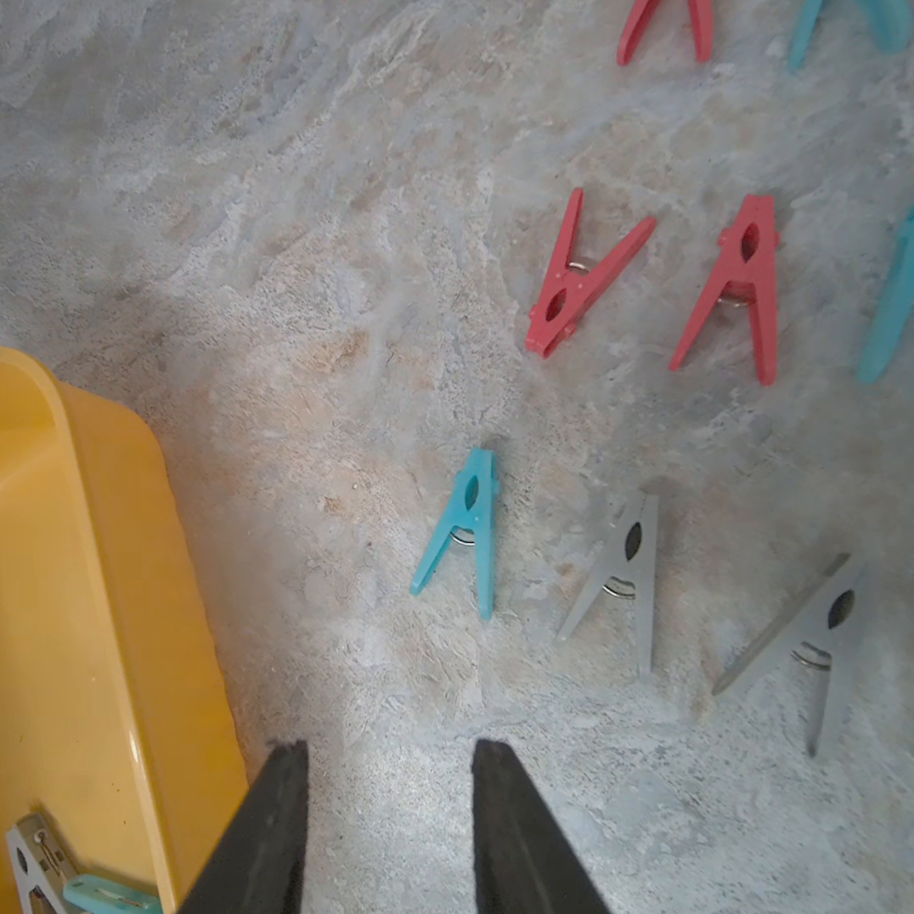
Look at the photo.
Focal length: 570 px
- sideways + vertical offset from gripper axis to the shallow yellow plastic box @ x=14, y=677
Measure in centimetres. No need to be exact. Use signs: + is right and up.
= (-19, -14)
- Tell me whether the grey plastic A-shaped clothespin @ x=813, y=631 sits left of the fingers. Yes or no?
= no
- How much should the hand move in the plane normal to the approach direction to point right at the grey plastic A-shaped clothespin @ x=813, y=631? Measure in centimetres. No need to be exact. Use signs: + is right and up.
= (12, -3)
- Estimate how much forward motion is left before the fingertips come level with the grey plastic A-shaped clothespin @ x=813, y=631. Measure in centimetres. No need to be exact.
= 6
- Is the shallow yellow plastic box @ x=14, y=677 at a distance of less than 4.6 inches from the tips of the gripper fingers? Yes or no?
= no
